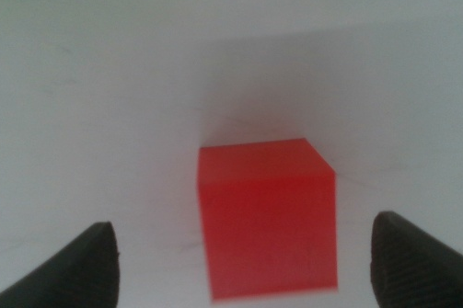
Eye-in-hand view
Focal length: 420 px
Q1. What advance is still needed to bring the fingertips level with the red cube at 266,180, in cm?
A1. 2.9

